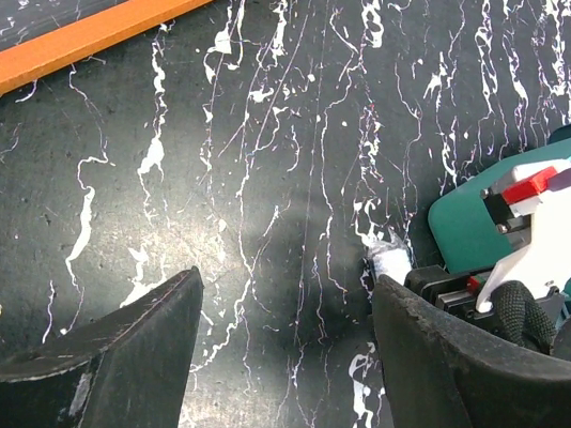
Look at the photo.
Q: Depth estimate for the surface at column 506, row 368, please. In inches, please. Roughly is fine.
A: Estimated at 3 in.
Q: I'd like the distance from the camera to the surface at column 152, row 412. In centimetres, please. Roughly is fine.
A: Roughly 10 cm.
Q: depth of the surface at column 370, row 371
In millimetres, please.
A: Somewhere near 347 mm.
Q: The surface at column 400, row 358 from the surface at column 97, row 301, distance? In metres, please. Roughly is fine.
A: I'd say 0.22 m.
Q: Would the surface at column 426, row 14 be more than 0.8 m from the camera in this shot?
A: No.
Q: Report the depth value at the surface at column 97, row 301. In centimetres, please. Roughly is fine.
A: About 27 cm from the camera.
